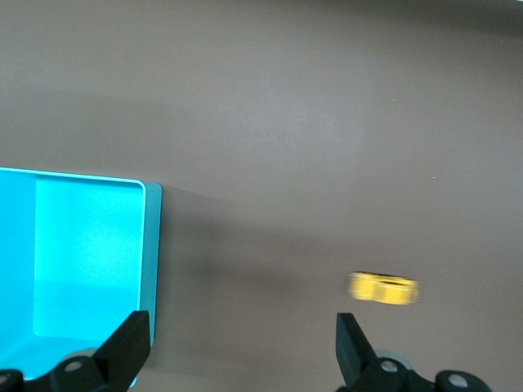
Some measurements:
In three-dimensional space, how far apart are the car seen at column 384, row 287 and the bin seen at column 152, row 245? Answer: approx. 41.3 cm
I need the length of the car seen at column 384, row 287. Answer: approx. 12.7 cm
How wide do my fingers need to spread to hold the car seen at column 384, row 287? Answer: approx. 5.2 cm
